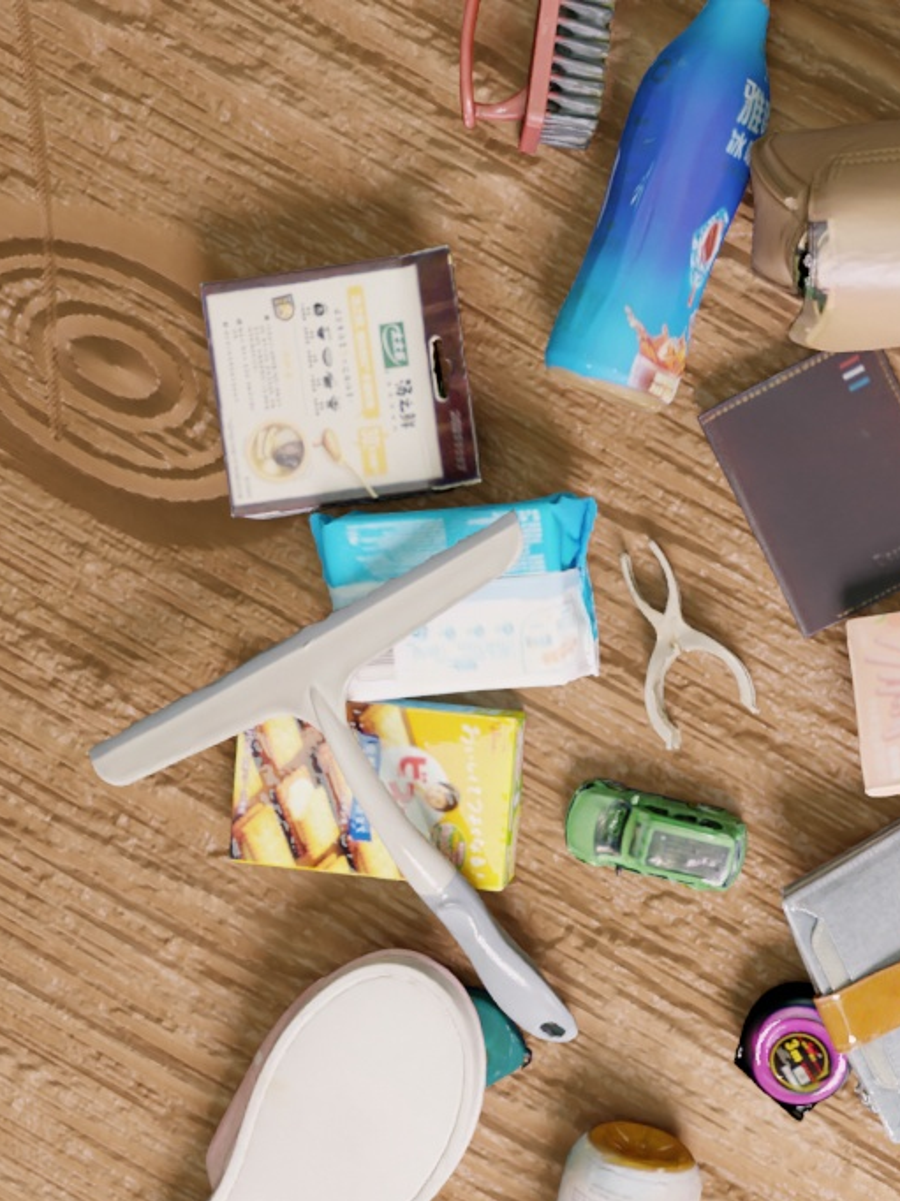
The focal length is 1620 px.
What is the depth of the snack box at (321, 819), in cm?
80.1
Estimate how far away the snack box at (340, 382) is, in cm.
77.9
